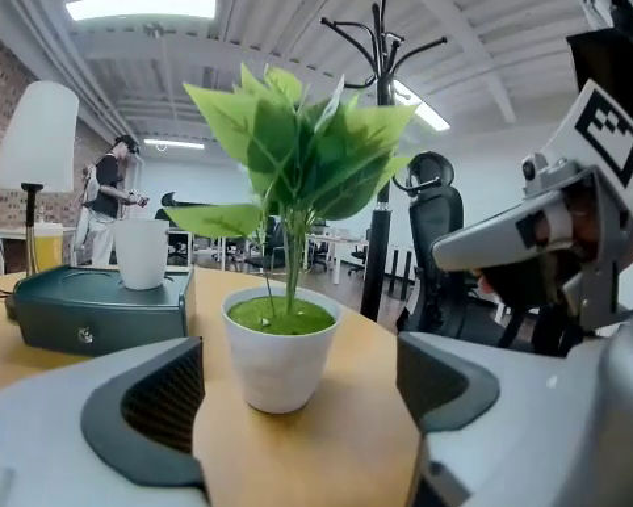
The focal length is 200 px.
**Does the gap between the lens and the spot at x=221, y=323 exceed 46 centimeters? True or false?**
False.

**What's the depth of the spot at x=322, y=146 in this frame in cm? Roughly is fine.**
About 13 centimeters.

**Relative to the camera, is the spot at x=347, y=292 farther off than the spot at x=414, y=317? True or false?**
True.

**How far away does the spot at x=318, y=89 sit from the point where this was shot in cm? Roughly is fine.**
About 206 centimeters.

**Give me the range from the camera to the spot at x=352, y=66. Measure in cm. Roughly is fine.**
About 184 centimeters.

